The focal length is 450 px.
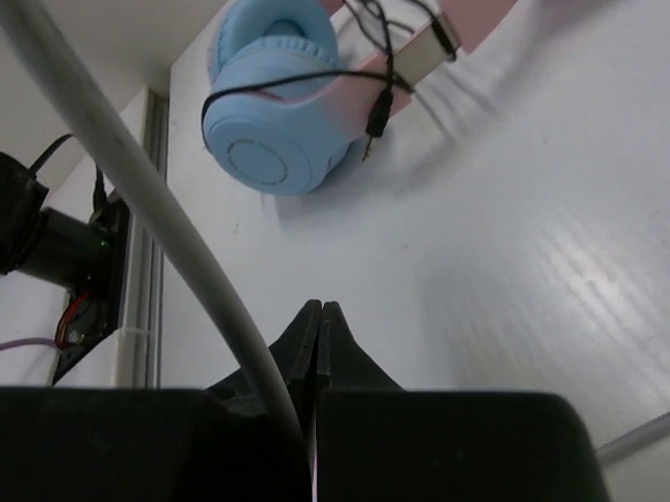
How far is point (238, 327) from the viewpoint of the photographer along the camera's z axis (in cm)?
6.8

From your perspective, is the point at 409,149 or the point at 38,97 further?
the point at 38,97

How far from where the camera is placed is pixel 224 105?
0.713 feet

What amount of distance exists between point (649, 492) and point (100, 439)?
0.452ft

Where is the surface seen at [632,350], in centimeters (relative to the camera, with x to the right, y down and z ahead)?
(8.7, 2.9, 13.0)

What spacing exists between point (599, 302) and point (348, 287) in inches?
4.22

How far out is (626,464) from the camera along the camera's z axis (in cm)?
12.0

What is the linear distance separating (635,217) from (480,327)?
0.063 metres

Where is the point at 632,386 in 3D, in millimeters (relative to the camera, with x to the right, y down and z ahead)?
(85, 39, 126)

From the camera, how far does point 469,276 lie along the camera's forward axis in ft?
0.577

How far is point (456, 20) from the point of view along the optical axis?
7.14 inches

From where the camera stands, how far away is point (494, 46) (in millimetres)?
221

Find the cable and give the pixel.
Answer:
(135, 188)

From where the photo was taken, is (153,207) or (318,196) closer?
(153,207)

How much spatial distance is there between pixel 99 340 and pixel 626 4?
15.46 inches

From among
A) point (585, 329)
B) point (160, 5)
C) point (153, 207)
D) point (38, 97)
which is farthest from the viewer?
point (38, 97)

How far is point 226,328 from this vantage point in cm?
6.8

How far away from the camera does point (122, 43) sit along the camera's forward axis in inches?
22.23
